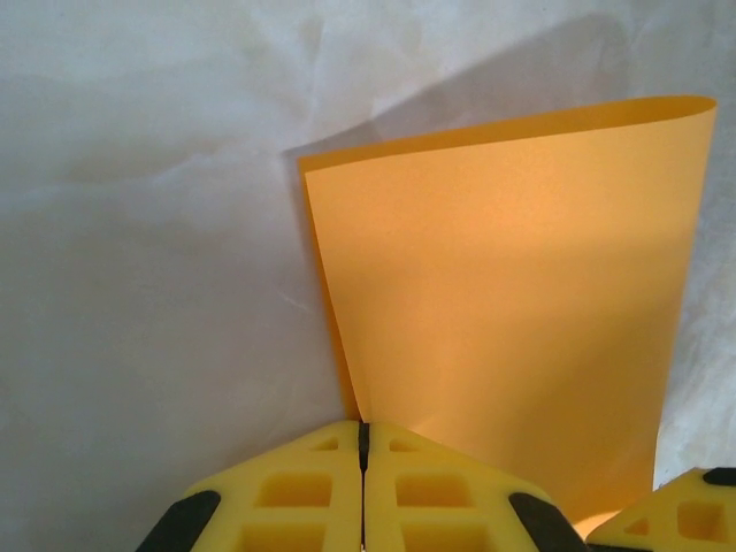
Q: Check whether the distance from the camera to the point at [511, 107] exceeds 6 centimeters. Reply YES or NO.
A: YES
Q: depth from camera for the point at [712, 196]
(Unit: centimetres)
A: About 14.9 centimeters
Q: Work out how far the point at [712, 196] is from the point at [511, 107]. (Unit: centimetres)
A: About 10.0 centimeters
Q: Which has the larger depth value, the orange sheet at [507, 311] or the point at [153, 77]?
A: The orange sheet at [507, 311]
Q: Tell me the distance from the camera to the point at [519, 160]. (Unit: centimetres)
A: About 9.4 centimeters
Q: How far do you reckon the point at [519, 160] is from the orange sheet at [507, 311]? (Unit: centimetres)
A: About 3.4 centimeters
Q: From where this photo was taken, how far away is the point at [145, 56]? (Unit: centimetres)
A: About 6.3 centimeters
